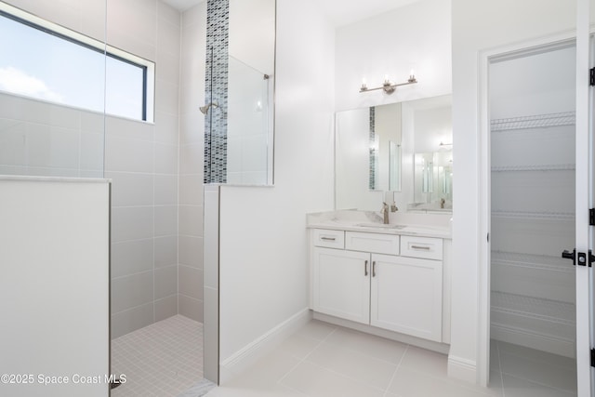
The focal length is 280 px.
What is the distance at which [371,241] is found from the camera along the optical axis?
96.5 inches

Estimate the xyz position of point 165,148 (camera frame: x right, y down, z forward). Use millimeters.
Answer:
(-1289, -492, 2789)

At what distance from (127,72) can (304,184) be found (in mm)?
1876

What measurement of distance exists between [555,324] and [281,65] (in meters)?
3.04

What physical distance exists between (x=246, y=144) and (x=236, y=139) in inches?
3.5

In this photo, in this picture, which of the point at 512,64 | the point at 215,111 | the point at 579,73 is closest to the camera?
the point at 579,73

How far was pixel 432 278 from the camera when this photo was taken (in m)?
2.17

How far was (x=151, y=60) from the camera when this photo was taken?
263 cm

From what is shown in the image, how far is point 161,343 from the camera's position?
232cm

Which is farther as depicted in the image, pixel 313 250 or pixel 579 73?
pixel 313 250

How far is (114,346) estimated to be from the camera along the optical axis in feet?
7.41

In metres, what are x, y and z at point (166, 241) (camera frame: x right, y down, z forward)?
(-1.28, 0.42, 2.79)

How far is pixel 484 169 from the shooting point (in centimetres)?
183

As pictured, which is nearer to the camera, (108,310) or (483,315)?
(108,310)

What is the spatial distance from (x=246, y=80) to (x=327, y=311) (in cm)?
212

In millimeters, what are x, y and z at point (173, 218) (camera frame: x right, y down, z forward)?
(-1245, 196, 2855)

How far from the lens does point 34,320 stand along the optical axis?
108 centimetres

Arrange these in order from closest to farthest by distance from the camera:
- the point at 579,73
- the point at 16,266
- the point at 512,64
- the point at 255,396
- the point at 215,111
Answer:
the point at 16,266, the point at 579,73, the point at 255,396, the point at 215,111, the point at 512,64

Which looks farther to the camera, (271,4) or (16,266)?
(271,4)

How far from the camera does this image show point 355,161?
3111 mm

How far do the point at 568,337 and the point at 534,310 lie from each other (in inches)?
10.0

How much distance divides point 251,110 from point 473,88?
1538 millimetres

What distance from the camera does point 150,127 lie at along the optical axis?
2.64 metres
